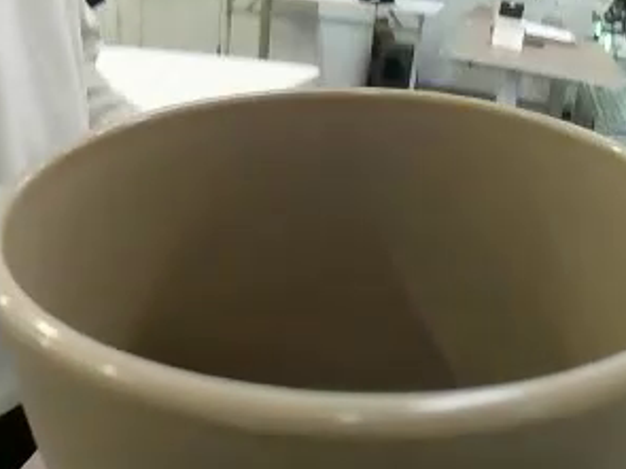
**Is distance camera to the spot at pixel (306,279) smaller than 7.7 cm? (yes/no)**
No.

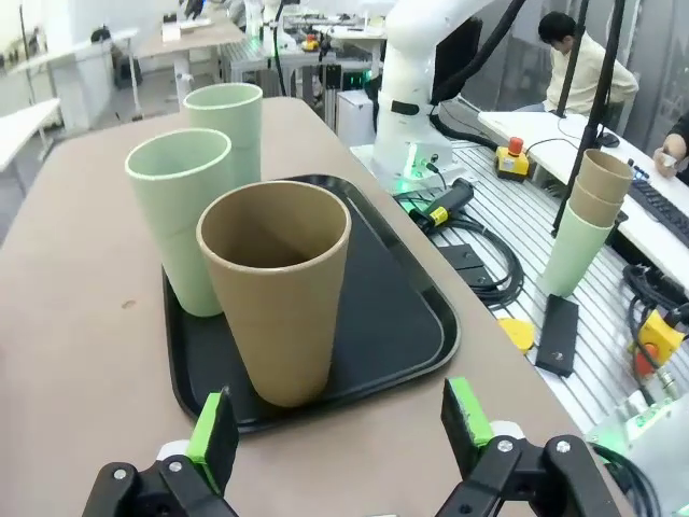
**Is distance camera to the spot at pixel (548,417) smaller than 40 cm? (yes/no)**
Yes.

